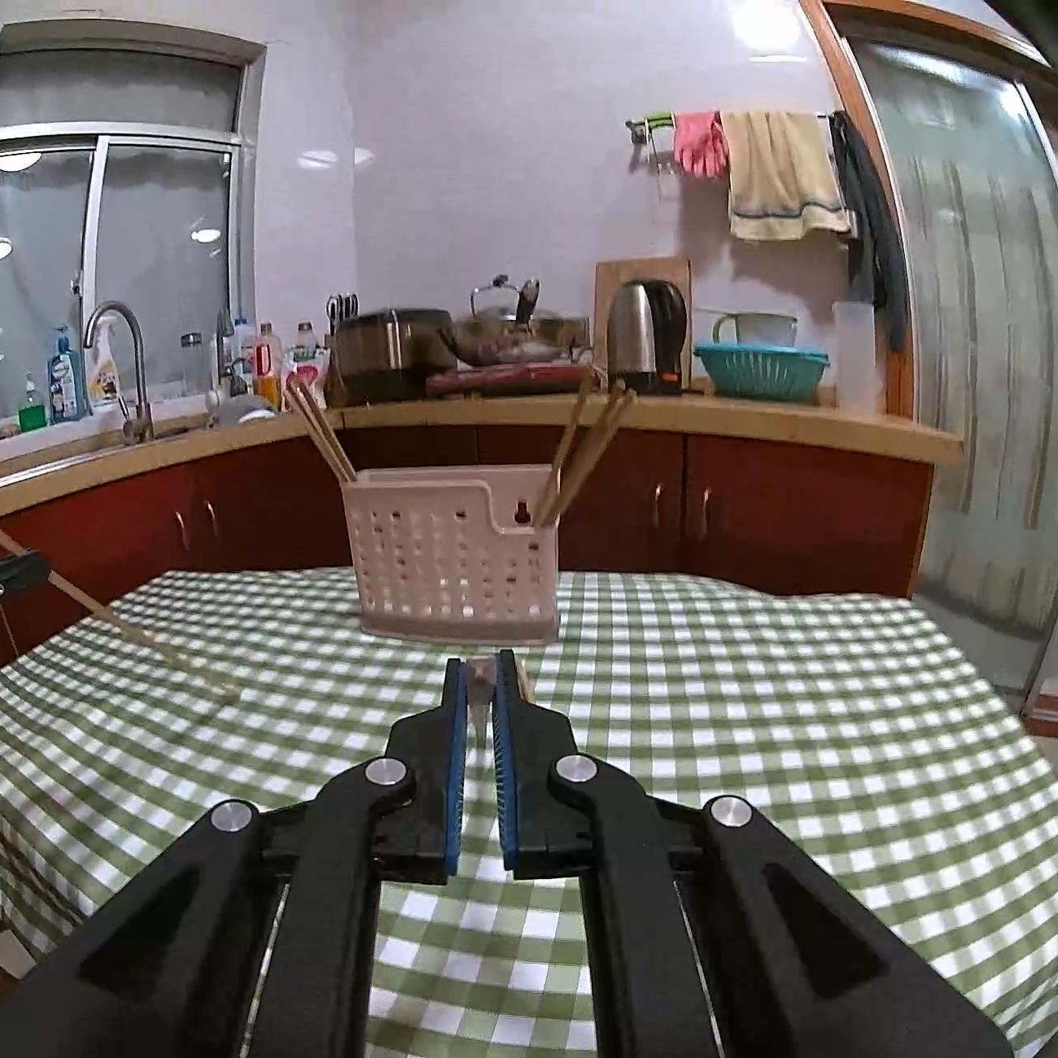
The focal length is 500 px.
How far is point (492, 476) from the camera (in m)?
0.436
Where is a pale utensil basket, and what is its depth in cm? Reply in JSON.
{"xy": [448, 563], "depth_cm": 41.2}
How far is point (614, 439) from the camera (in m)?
0.708
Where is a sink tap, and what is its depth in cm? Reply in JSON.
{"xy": [137, 427], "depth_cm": 100.9}
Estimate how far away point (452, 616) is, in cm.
42.8
